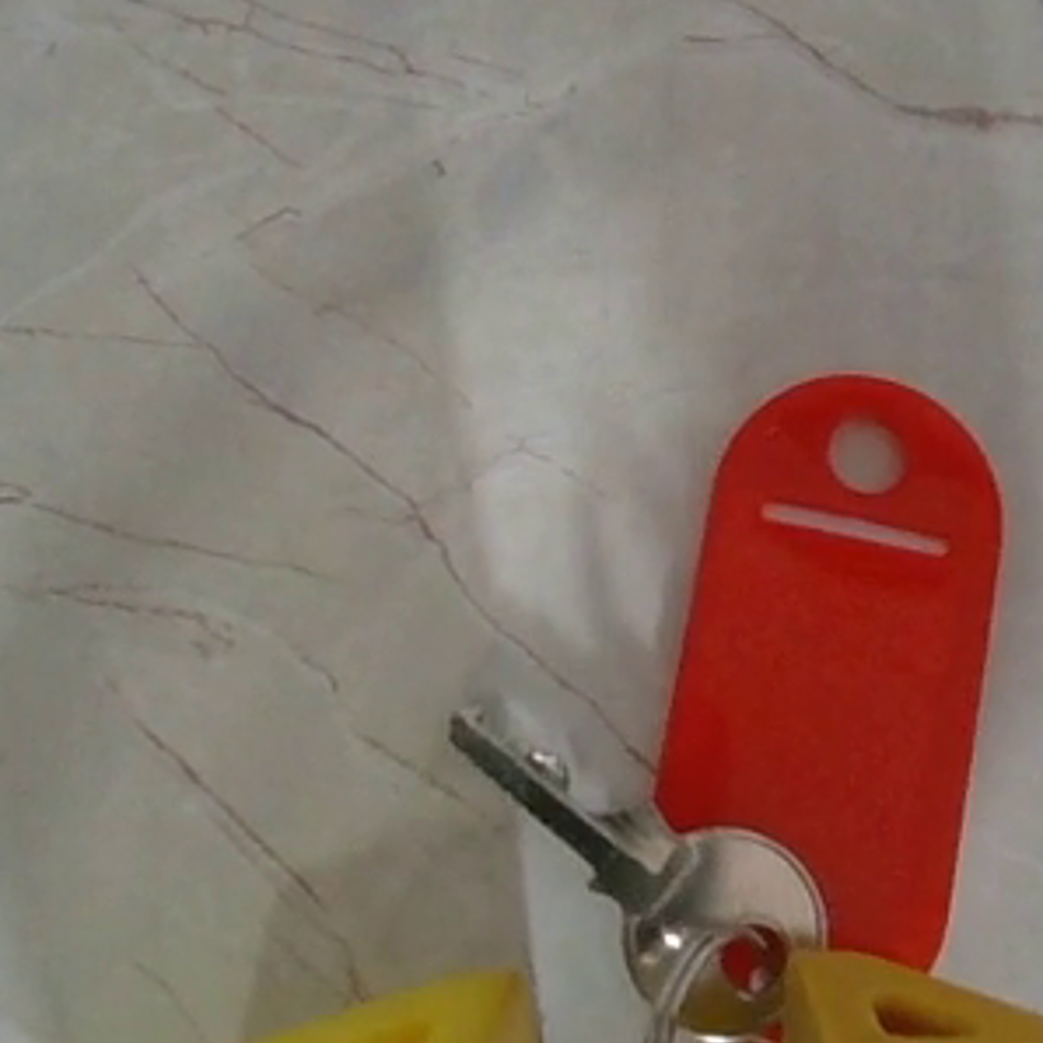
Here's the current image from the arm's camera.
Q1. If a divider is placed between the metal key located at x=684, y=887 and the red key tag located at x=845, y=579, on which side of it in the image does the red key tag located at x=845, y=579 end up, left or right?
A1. Right.

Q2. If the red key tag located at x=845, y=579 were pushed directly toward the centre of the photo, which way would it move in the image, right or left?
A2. Left.

